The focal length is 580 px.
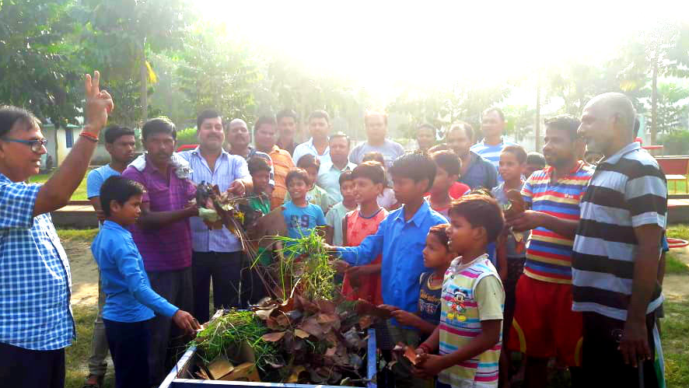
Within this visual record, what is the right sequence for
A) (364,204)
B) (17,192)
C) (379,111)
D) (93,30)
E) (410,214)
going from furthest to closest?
(93,30) → (379,111) → (364,204) → (410,214) → (17,192)

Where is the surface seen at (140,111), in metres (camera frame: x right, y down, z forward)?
(-3.44, -1.39, 9.68)

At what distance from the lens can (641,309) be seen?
263 cm

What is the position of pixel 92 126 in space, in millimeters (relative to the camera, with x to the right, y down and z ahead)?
(-1033, -278, 2353)

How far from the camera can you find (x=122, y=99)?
1687cm

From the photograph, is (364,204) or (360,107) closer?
(364,204)

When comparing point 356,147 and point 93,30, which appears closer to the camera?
point 356,147

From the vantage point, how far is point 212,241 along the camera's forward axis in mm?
4354

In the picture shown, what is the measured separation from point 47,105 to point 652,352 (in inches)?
389

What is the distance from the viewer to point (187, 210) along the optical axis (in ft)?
12.3

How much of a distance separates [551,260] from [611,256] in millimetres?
627

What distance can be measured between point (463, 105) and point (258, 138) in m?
11.2

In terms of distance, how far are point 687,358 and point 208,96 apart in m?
21.2

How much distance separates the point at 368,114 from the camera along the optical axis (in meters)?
5.82

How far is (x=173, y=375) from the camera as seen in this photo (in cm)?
244

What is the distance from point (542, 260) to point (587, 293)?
0.56 metres

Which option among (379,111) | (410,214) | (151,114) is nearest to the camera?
(410,214)

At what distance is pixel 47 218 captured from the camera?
2.70m

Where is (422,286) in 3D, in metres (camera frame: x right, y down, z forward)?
(0.43, 0.51, 3.17)

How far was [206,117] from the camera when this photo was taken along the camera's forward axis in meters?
4.61

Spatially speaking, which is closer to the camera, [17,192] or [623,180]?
[17,192]

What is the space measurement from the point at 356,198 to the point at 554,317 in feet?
5.14

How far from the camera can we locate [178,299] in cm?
405
